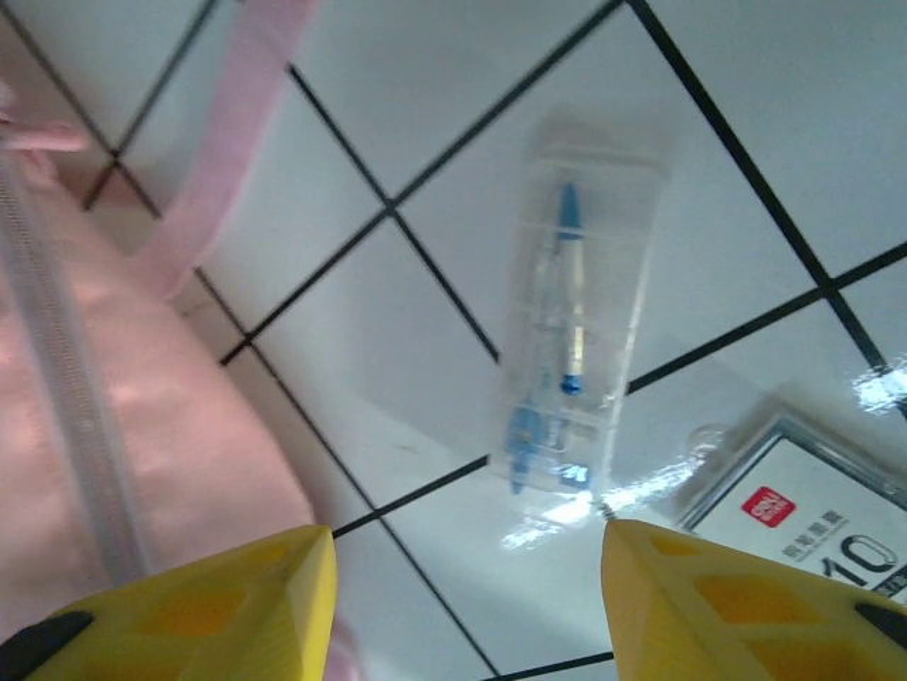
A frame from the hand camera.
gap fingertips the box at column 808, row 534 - 13.7 centimeters
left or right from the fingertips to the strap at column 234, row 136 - left
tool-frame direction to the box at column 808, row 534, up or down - down
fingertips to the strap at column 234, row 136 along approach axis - 16.5 centimeters
